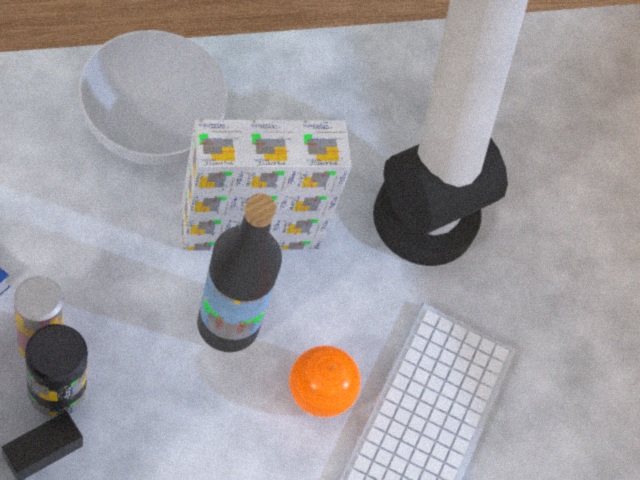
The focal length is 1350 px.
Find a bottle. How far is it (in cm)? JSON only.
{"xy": [240, 279], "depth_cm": 143.2}
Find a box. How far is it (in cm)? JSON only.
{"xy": [42, 446], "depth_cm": 147.7}
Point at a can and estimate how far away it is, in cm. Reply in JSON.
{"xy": [36, 307], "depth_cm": 144.4}
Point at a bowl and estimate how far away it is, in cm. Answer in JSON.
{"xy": [150, 95], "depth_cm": 173.7}
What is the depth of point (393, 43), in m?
1.85
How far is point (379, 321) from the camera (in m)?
1.66
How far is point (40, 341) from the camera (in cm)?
144.0
